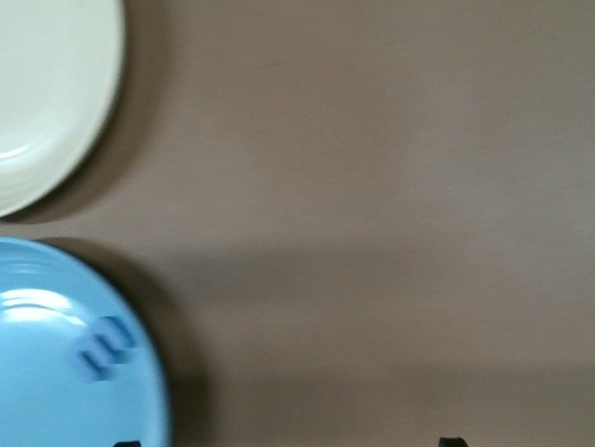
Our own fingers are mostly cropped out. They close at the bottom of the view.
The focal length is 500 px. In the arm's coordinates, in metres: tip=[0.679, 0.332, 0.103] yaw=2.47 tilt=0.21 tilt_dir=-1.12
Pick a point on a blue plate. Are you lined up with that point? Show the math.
Blue plate: pixel (35, 372)
Going straight down, the gripper lands at: (340, 372)
Gap right in the image ≈ -0.178 m
Gap up in the image ≈ -0.003 m
Image right, in the arm's axes = (cos(yaw), sin(yaw)) = (cos(2.47), sin(2.47)) = (-0.783, 0.622)
Image up, in the arm's axes = (-sin(yaw), cos(yaw)) = (-0.622, -0.783)
Move = gap right · image right + gap up · image up = -0.178 · (-0.783, 0.622) + (-0.003) · (-0.622, -0.783) = (0.141, -0.108) m
New position = tip + move = (0.679, 0.332) + (0.141, -0.108) = (0.820, 0.224) m
Length of the move = √(0.141² + (-0.108)²) = 0.178 m
Lined up (within 0.02 m)? 0.178 ≥ 0.02, so no
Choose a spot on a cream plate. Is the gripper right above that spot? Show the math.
Cream plate: pixel (16, 31)
Going straight down, the gripper lands at: (340, 372)
Gap right in the image ≈ -0.183 m
Gap up in the image ≈ 0.192 m
Image right, in the arm's axes = (cos(yaw), sin(yaw)) = (cos(2.47), sin(2.47)) = (-0.783, 0.622)
Image up, in the arm's axes = (-sin(yaw), cos(yaw)) = (-0.622, -0.783)
Move = gap right · image right + gap up · image up = -0.183 · (-0.783, 0.622) + 0.192 · (-0.622, -0.783) = (0.024, -0.264) m
New position = tip + move = (0.679, 0.332) + (0.024, -0.264) = (0.703, 0.068) m
Length of the move = √(0.024² + (-0.264)²) = 0.265 m
Lined up (within 0.02 m)? 0.265 ≥ 0.02, so no
